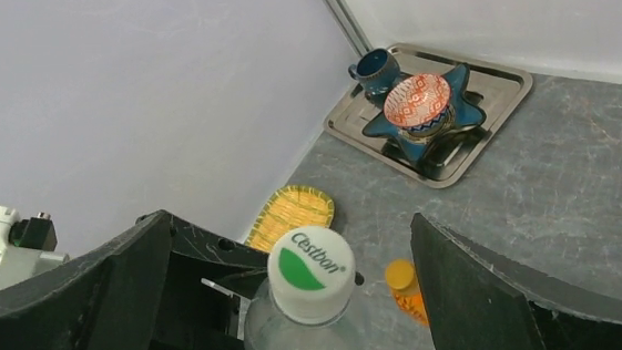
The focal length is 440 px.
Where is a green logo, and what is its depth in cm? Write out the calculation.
Location: (296, 273)
Edge pixels: (280, 253), (312, 291)
Size in the image = √((312 - 280)² + (291 - 253)²) = 50 px
Real size ≈ 1.8 cm
Depth = focal length × real size / size in the image = 440 × 1.8 / 50 = 15.8 cm
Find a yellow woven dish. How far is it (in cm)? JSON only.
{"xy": [294, 206], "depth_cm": 83.6}
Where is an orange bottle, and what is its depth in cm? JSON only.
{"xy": [400, 275], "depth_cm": 52.7}
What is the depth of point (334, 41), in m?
0.980
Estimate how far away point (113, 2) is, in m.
0.681
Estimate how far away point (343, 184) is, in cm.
82.4
